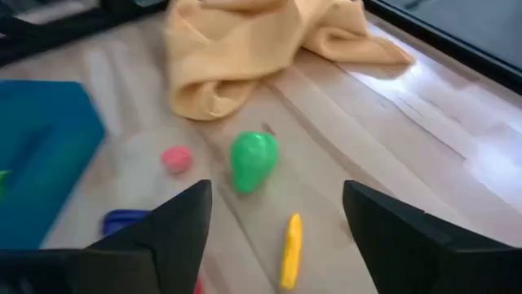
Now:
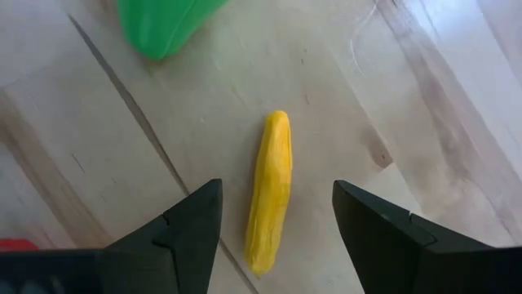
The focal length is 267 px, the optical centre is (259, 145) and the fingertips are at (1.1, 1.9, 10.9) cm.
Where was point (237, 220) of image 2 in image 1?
[276, 264]
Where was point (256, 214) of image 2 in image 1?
[283, 257]
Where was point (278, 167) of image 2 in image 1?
[294, 234]
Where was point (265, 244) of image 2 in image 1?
[288, 271]
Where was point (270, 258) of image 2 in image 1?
[292, 279]
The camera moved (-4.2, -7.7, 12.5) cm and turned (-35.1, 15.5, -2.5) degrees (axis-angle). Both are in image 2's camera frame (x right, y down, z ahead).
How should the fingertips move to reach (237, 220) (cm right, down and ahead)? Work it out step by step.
In image 1: (276, 264)
Lens distortion: small
Without the rotation = (276, 264) rotated by (35.1, -15.5, 2.5) degrees = (201, 91)
Shift in y = 91 − 220 = -129 px
Pixels from centre = 91 − 145 = -54 px
Depth = (focal length × move down − pixels from centre × move ahead) ÷ shift = (267 × (-7.7) − (-54) × 12.5) ÷ (-129) = (-2055.9 − (-675)) ÷ (-129) = -1380.9 ÷ (-129) = 10.7 cm
Right of the camera = (x − centre x) × depth ÷ focal length = (237 − 259) × 10.7 ÷ 267 = -0.9 cm
Down from the camera = (y − centre y) × depth ÷ focal length = (220 − 145) × 10.7 ÷ 267 = 3.0 cm
From the fingertips = (right, down, depth) − fingertips = (-0.9, 3.0, 10.7) − (1.1, 1.9, 10.9) = (-2.0, 1.1, -0.2) cm
If I closed now, would that point be between the fingertips? maybe
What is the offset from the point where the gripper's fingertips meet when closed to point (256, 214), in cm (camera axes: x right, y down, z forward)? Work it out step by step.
In image 1: (283, 257)
Lens distortion: small
Without the rotation = (283, 257) rotated by (35.1, -15.5, 2.5) degrees = (207, 85)
Shift in y = 85 − 214 = -129 px
Pixels from centre = 85 − 145 = -60 px
Depth = (focal length × move down − pixels from centre × move ahead) ÷ shift = (267 × (-7.7) − (-60) × 12.5) ÷ (-129) = (-2055.9 − (-750)) ÷ (-129) = -1305.9 ÷ (-129) = 10.1 cm
Right of the camera = (x − centre x) × depth ÷ focal length = (256 − 259) × 10.1 ÷ 267 = -0.1 cm
Down from the camera = (y − centre y) × depth ÷ focal length = (214 − 145) × 10.1 ÷ 267 = 2.6 cm
From the fingertips = (right, down, depth) − fingertips = (-0.1, 2.6, 10.1) − (1.1, 1.9, 10.9) = (-1.2, 0.7, -0.8) cm
If I closed now, would that point be between the fingertips? yes
